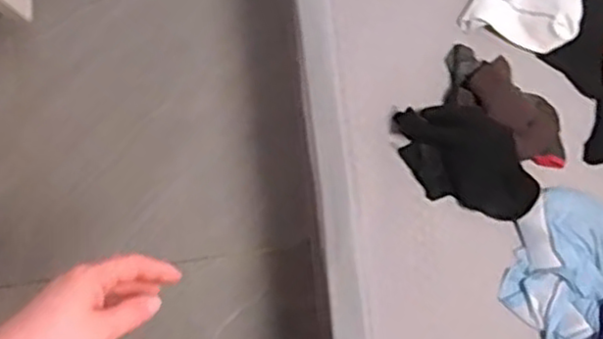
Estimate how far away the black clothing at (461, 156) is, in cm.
86.6
